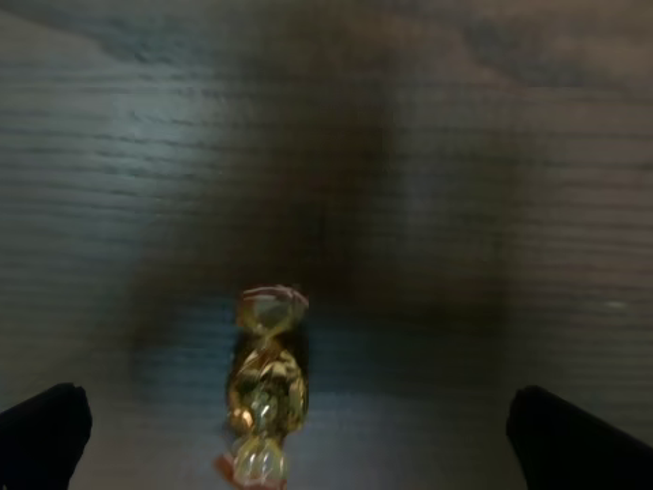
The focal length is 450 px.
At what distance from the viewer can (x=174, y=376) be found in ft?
0.391

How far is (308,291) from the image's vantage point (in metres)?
0.116

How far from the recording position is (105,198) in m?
0.107

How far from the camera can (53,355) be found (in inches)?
4.55

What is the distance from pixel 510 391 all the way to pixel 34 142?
0.460ft

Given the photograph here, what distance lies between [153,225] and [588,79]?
0.111 meters

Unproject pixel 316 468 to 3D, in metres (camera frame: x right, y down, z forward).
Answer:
(-0.003, 0.065, 0.129)

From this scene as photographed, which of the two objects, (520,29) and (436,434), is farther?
(436,434)

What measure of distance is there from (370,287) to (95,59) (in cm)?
8.6

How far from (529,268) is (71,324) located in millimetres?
121

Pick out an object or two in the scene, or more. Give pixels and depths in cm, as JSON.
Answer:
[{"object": "gold candy", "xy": [265, 388], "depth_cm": 10.8}]

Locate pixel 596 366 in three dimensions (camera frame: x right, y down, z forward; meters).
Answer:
(0.075, 0.034, 0.127)

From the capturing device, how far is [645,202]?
0.116 metres

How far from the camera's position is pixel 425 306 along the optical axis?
119 millimetres

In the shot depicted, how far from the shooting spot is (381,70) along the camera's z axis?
0.342 ft

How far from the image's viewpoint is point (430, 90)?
0.106 metres
